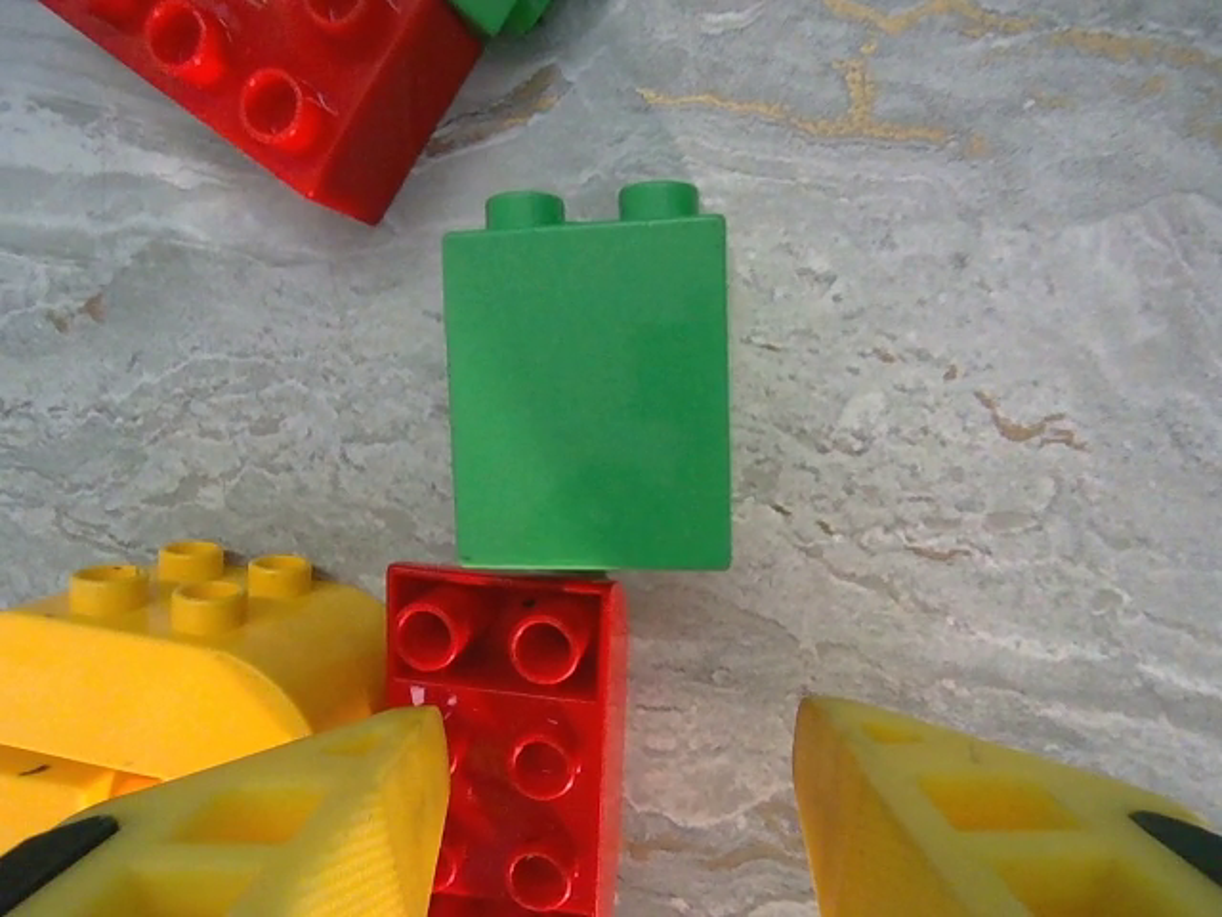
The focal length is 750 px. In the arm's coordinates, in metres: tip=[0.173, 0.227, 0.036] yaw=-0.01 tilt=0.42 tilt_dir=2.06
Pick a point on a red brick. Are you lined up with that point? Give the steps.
Red brick: at (508, 726)
Spot straight below the gripper: (643, 694)
Offset right in the picture ≈ -0.016 m
Offset up in the picture ≈ -0.001 m
Picture right, in the arm's axes = (cos(yaw), sin(yaw)) = (cos(-0.01), sin(-0.01)) = (1.000, -0.010)
Picture up, in the arm's axes = (-sin(yaw), cos(yaw)) = (0.010, 1.000)
Move = offset right × picture right + offset up × picture up = -0.016 × (1.000, -0.010) + (-0.001) × (0.010, 1.000) = (-0.016, -0.001) m
New position = tip + move = (0.173, 0.227) + (-0.016, -0.001) = (0.157, 0.226) m
Length of the move = √((-0.016)² + (-0.001)²) = 0.016 m
Lined up (within 0.02 m)? 0.016 < 0.02, so yes
